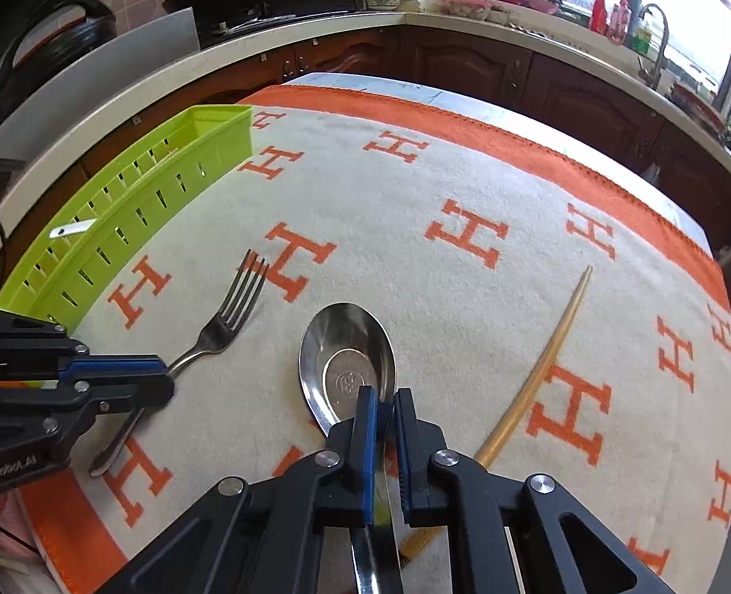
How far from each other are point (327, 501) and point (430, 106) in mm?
370

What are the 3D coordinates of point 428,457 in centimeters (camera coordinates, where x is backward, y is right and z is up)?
(-7.8, 1.7, -4.5)

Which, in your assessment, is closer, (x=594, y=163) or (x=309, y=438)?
(x=309, y=438)

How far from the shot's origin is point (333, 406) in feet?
0.414

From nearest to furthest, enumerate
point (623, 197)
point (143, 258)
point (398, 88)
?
point (143, 258)
point (623, 197)
point (398, 88)

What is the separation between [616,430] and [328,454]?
0.467 feet

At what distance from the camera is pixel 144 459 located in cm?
10.9

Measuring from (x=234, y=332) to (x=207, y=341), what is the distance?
1.6 centimetres

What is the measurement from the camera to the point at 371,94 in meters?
0.329

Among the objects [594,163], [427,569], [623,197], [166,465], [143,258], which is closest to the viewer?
[427,569]

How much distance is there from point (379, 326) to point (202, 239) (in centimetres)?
14.0

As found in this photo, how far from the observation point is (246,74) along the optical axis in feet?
1.269

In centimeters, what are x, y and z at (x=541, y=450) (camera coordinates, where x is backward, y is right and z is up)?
(-10.8, 7.7, -6.6)

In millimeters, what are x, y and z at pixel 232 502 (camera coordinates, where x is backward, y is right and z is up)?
(-58, -33, -48)

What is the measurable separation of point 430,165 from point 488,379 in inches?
6.72

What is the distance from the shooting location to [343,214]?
193 mm

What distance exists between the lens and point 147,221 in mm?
187

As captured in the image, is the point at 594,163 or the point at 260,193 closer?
the point at 260,193

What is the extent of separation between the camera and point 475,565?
0.039 metres

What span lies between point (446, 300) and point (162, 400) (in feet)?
0.501

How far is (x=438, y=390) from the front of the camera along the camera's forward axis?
0.421 ft

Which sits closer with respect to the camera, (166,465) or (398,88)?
(166,465)

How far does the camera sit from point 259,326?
15.0 centimetres
